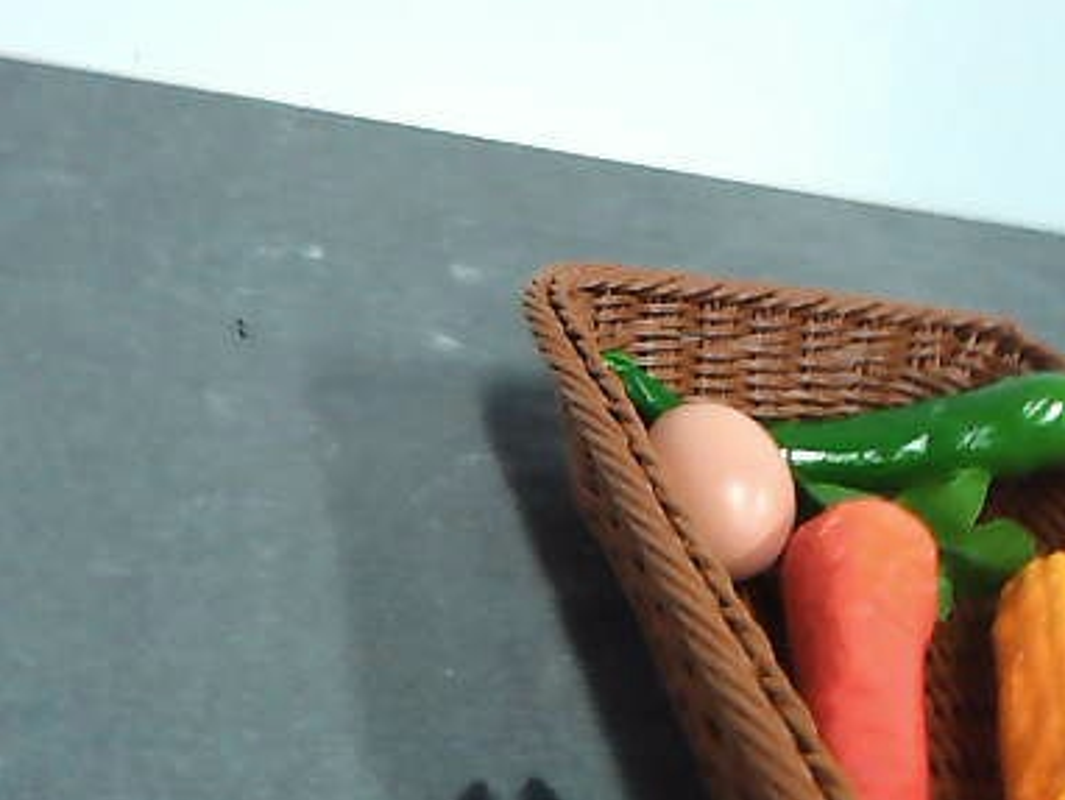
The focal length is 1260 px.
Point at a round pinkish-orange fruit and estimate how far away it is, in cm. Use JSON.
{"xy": [720, 486], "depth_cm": 35.4}
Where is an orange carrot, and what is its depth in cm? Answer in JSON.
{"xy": [862, 681], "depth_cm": 29.9}
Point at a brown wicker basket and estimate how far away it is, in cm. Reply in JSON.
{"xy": [726, 653], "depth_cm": 25.8}
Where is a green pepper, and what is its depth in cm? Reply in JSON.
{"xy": [932, 436], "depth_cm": 41.0}
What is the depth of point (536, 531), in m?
0.402
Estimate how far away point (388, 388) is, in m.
0.459
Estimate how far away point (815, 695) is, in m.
0.303
